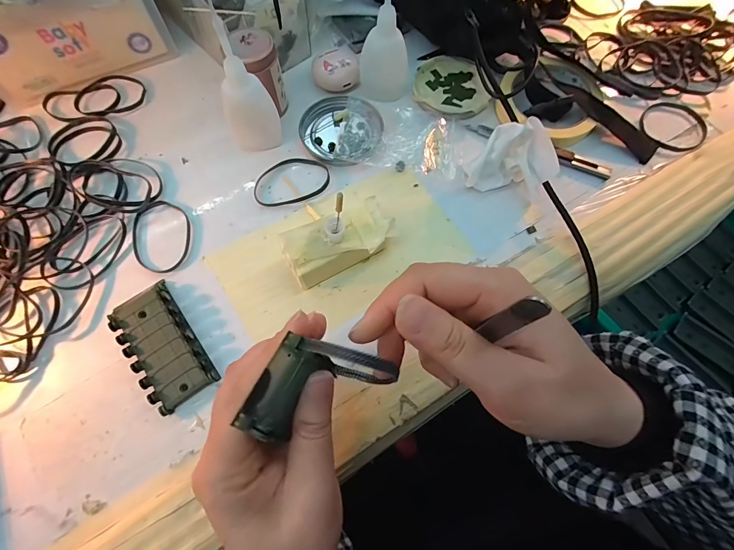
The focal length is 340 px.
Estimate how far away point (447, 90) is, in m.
0.347
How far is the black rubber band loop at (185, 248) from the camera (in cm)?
28.9
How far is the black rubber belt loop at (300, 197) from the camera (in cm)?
31.1
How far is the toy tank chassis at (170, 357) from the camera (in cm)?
25.2
